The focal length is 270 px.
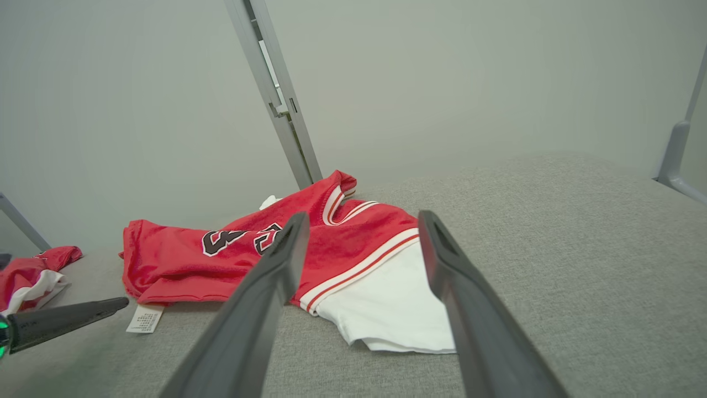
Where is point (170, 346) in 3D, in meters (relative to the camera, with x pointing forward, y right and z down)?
(0.252, -0.173, 0.143)

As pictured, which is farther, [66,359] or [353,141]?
[353,141]

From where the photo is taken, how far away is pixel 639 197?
0.934ft

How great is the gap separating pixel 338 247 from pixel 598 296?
0.22 m

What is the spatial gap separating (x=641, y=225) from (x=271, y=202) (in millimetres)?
461

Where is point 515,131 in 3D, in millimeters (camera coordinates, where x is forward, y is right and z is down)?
(684, 408, -166)

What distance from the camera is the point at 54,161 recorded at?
0.76m

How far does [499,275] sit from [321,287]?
0.16m

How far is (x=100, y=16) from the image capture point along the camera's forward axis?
0.58 metres

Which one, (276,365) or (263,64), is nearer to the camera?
(276,365)

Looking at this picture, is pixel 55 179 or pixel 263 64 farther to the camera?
pixel 55 179

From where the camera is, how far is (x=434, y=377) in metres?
0.18

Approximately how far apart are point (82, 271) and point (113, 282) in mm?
131

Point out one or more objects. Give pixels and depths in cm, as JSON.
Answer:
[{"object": "garment", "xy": [221, 260], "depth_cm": 32.2}]

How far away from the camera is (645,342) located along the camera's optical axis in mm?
164

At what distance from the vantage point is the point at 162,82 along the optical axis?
650 millimetres

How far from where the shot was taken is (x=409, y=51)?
0.61 m

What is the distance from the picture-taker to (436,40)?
1.952ft
